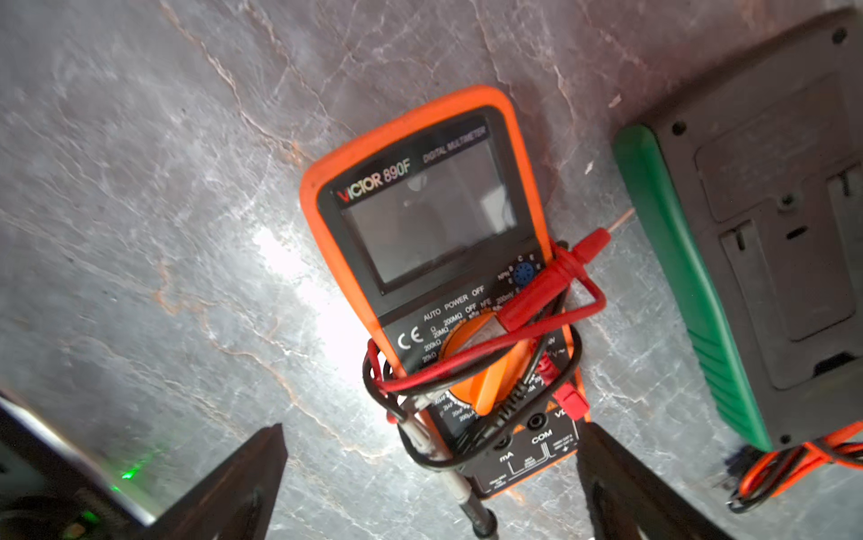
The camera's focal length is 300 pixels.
Q1. Please determine whether the looped leads at (x=490, y=347) exceeds 2.3cm in straight-line distance from the gripper's fingertips.
A1. Yep.

Q2. Imagine someone sliding the green-edged meter at (x=771, y=234) over to the orange multimeter at (x=420, y=225). Right or left, in the image?
A2. Left.

Q3. The green-edged meter at (x=771, y=234) doesn't move. Which direction in the frame, up or down, does the looped leads at (x=490, y=347) have to travel to reach it?
A3. Up.

Q4. Does the orange multimeter at (x=420, y=225) need to move down or up in the image so that it reaches the looped leads at (x=490, y=347)?
A4. Down.

